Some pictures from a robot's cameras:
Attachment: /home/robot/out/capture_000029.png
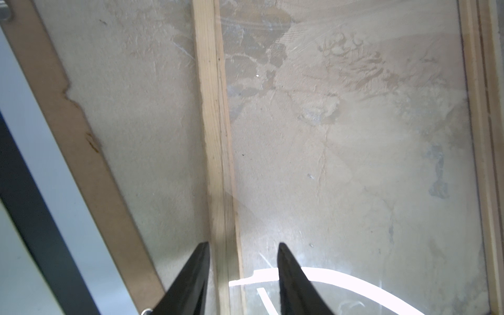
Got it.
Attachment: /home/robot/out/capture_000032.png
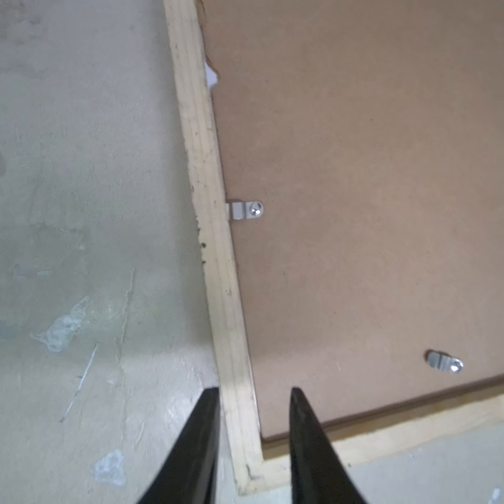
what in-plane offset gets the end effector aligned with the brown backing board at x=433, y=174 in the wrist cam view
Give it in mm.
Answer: Correction is 105 mm to the right and 49 mm up.
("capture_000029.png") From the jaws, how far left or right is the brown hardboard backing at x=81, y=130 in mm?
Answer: Around 95 mm to the left.
